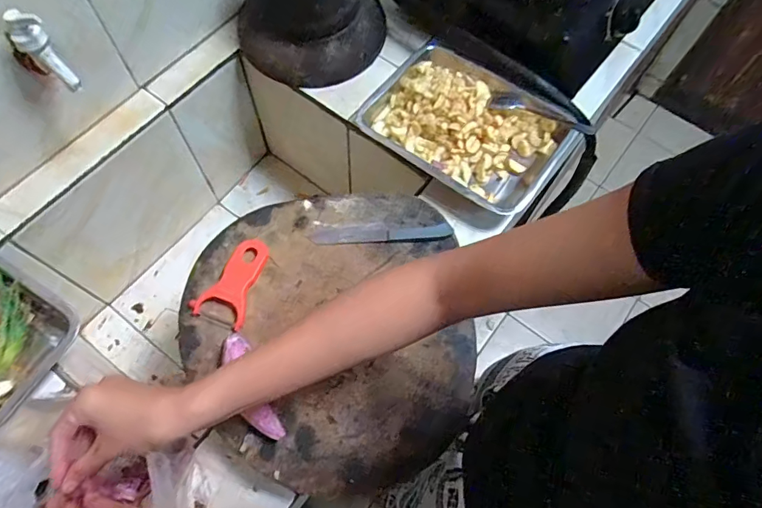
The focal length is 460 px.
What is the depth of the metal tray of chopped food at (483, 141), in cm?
69.1
